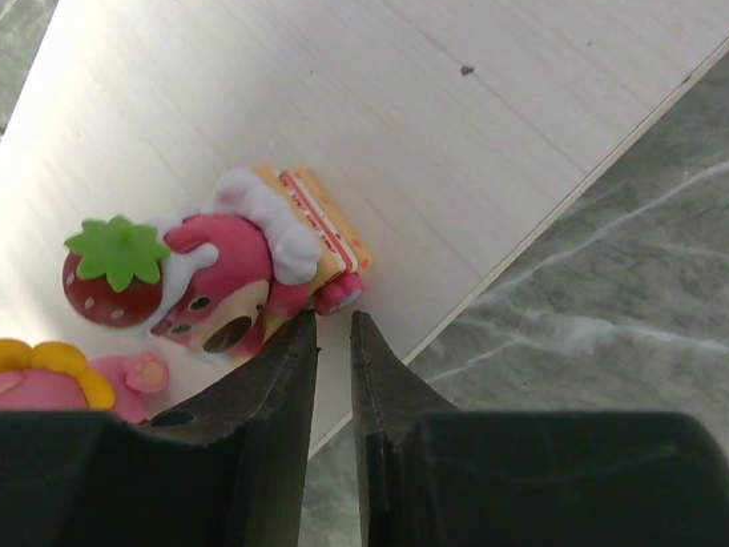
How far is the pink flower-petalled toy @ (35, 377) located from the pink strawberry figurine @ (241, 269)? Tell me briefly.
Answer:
9.3 cm
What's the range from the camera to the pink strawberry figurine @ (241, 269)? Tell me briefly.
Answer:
Somewhere near 12.2 cm.
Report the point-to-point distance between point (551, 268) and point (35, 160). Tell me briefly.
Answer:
~21.9 cm
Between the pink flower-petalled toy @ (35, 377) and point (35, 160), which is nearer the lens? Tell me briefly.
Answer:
The pink flower-petalled toy @ (35, 377).
